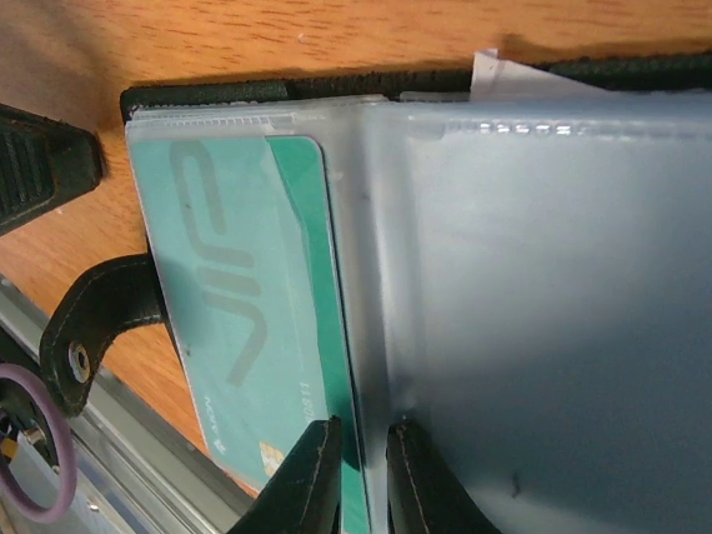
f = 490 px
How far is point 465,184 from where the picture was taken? Approximately 6.3 cm
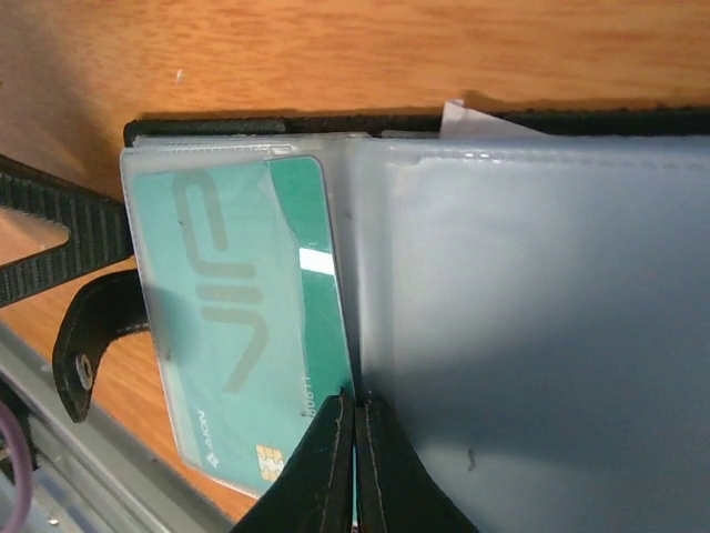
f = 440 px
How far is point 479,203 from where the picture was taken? Approximately 7.0 cm
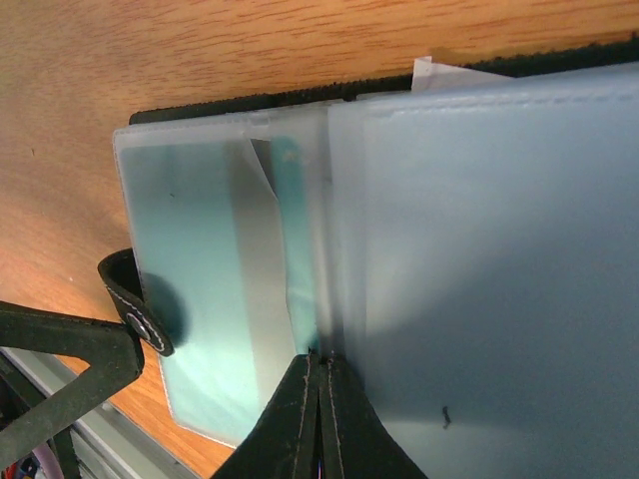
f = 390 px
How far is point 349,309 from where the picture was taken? Approximately 8.0 cm
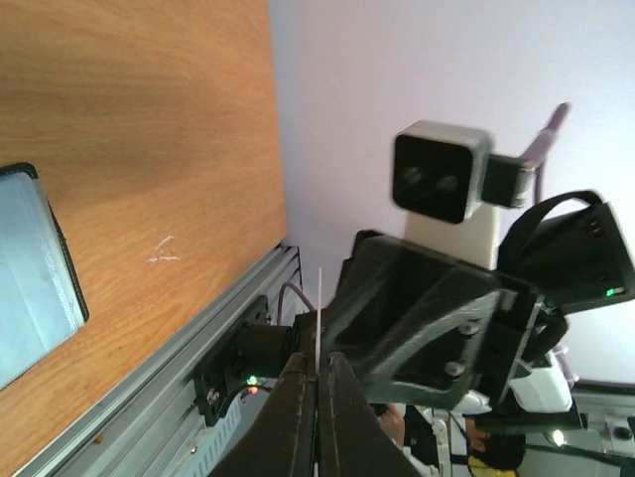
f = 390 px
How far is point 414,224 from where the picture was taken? Approximately 21.4 cm
